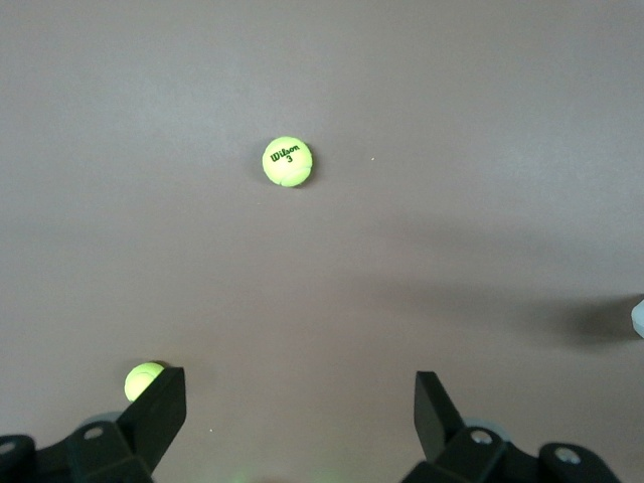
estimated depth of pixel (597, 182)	57.1 cm
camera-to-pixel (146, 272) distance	62.4 cm
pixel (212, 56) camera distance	55.9 cm
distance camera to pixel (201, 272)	62.0 cm
